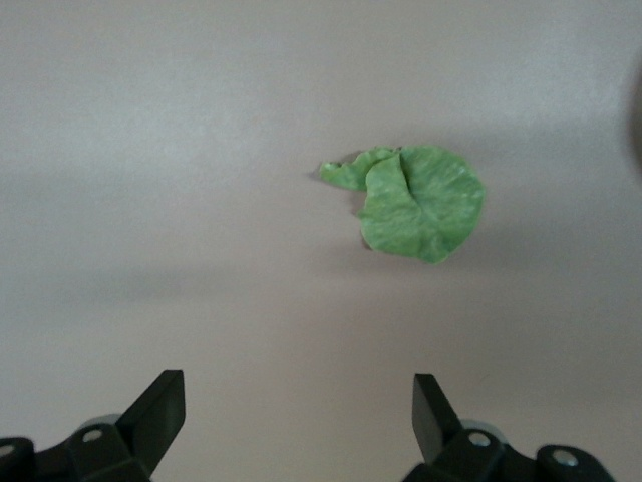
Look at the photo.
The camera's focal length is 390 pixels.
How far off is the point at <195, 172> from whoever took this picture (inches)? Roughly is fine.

14

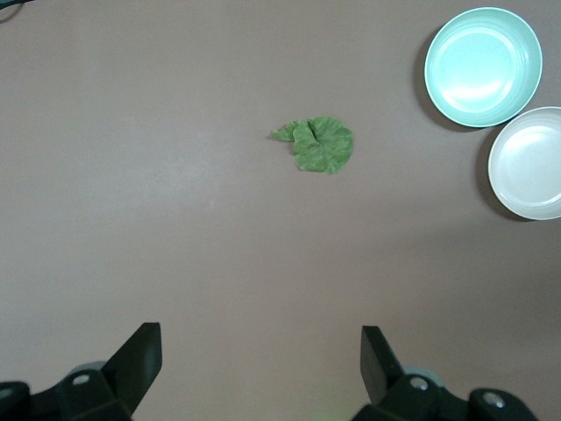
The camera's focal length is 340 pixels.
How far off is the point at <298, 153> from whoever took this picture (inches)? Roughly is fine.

25

